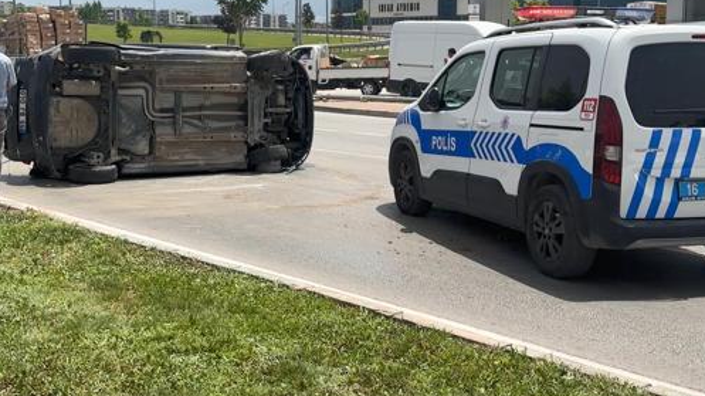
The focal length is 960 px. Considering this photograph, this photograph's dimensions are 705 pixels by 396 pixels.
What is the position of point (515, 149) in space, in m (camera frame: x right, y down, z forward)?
(1.29, -0.38, 7.58)

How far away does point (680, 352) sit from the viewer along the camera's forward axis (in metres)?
5.44

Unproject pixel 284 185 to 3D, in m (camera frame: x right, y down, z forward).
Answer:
(-0.85, -0.16, 11.98)

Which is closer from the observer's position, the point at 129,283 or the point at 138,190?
the point at 129,283

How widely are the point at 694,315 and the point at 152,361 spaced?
11.7 ft

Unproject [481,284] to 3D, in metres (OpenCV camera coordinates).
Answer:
(0.95, 0.63, 7.05)

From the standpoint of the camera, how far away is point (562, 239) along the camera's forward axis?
23.2 feet

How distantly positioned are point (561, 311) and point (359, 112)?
19995 mm

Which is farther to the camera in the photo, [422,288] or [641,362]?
[422,288]

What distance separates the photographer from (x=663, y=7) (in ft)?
175

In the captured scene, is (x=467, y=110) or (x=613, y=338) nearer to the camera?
(x=613, y=338)

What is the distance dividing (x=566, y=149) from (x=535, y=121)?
466 mm

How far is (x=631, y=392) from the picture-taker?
443 cm

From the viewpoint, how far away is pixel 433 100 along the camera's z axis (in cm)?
916

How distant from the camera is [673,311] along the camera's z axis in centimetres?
637

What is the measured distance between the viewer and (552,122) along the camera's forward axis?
7111 millimetres

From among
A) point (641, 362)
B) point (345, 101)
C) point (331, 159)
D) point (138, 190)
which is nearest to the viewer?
point (641, 362)

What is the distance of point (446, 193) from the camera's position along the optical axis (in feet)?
28.9

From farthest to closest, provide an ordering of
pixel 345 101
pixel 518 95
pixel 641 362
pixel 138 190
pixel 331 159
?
pixel 345 101 > pixel 331 159 > pixel 138 190 > pixel 518 95 > pixel 641 362

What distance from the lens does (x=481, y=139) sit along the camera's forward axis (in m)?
8.14

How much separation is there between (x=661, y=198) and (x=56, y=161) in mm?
7567

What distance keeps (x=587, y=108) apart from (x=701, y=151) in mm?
829

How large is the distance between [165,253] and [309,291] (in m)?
1.57
